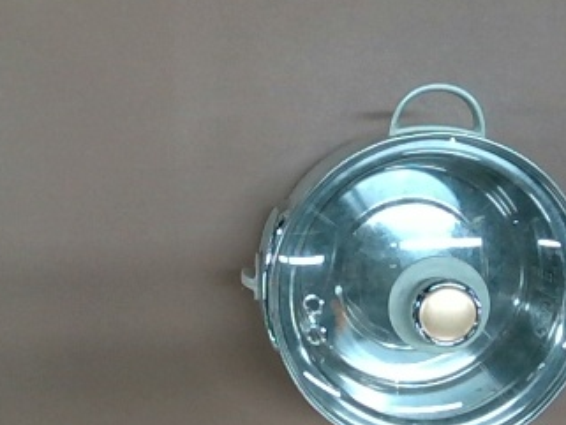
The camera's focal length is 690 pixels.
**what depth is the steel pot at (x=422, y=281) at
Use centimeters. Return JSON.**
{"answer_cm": 46}

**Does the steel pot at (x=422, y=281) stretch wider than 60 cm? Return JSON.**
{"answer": false}

